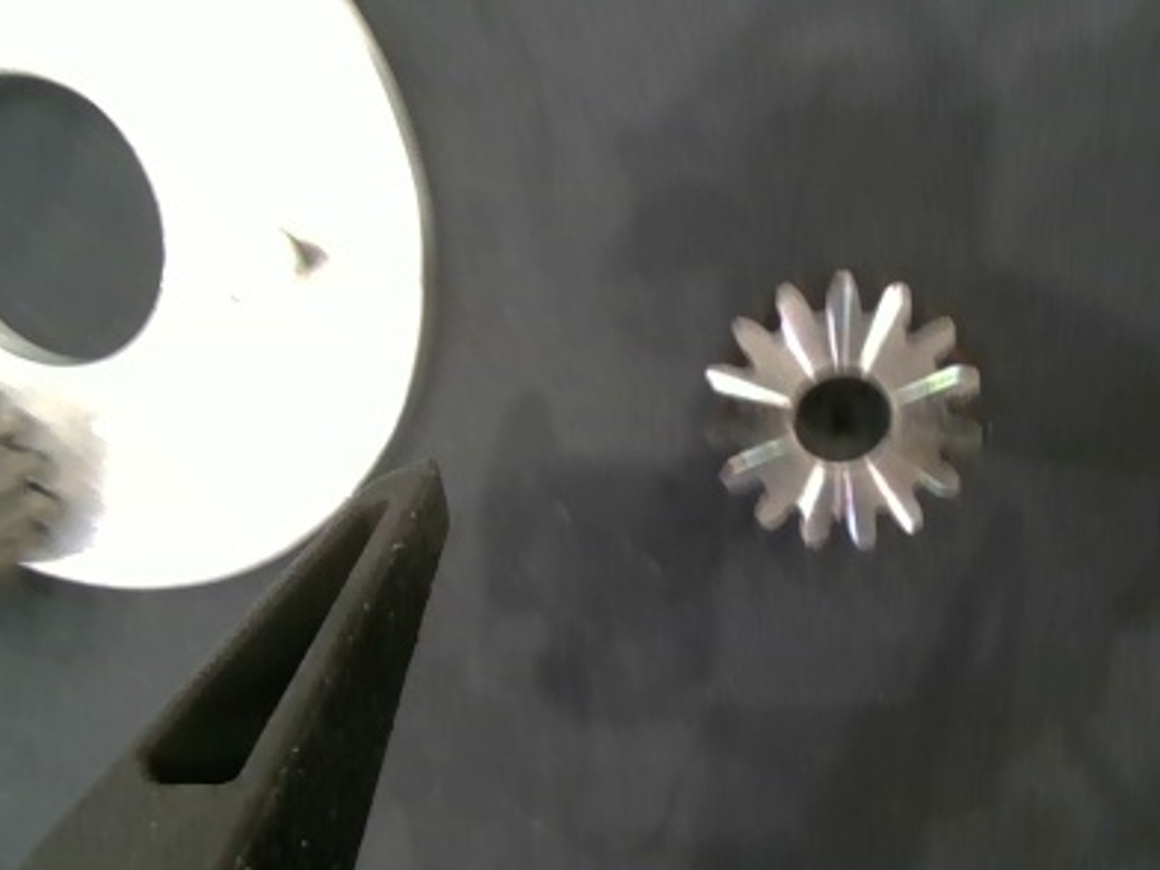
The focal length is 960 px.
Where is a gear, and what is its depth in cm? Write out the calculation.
Pixel: (844, 389)
Endpoints: (830, 289), (867, 544)
Apparent span = √((867 − 830)² + (544 − 289)²) = 258 px
Physical span ≈ 4.1 cm
Distance = focal length × physical span / apparent span = 960 × 4.1 / 258 = 15.3 cm
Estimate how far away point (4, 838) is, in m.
0.230
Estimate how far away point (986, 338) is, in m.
0.164
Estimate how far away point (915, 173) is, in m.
0.156
